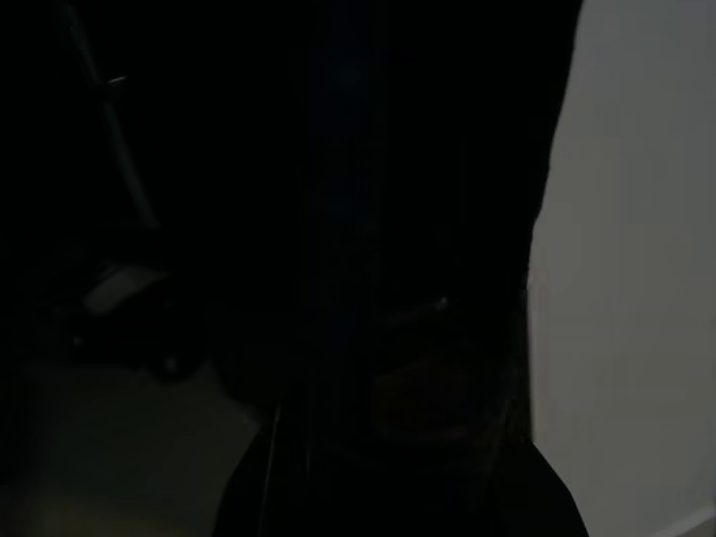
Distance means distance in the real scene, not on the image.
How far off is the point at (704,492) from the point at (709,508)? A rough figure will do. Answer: I get 4 cm.
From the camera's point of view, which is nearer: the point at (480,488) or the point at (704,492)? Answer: the point at (480,488)
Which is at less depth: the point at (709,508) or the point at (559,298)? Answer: That would be the point at (559,298).
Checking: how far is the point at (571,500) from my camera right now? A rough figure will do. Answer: Around 8 cm.
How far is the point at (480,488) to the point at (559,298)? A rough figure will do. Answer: Around 46 cm, point to point.
